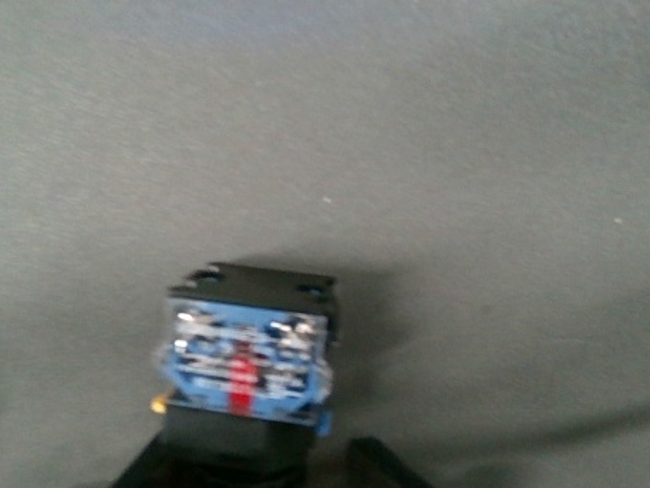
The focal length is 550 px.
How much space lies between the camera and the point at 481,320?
0.441 ft

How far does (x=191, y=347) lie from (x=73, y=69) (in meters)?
0.073

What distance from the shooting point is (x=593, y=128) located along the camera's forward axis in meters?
0.122

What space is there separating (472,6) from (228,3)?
0.174 ft

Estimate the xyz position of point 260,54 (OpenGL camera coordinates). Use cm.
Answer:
(-1.5, 4.3, -12.5)

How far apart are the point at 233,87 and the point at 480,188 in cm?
6.1

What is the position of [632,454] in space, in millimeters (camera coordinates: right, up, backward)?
(77, -53, -138)

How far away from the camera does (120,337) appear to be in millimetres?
145

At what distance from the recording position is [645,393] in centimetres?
13.5

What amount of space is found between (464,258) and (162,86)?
0.268ft

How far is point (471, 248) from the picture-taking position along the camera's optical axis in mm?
131

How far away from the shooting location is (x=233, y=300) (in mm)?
112

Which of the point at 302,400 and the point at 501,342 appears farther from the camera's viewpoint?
the point at 501,342

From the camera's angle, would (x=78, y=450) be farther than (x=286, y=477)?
Yes

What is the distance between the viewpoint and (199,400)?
0.113m

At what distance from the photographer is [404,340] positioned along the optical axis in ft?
0.450

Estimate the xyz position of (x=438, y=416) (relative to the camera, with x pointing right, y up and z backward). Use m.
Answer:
(0.029, -0.044, -0.141)

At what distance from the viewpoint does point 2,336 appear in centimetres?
14.8

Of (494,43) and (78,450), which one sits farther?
(78,450)

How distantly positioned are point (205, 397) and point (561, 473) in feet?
0.309

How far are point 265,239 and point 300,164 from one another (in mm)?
20
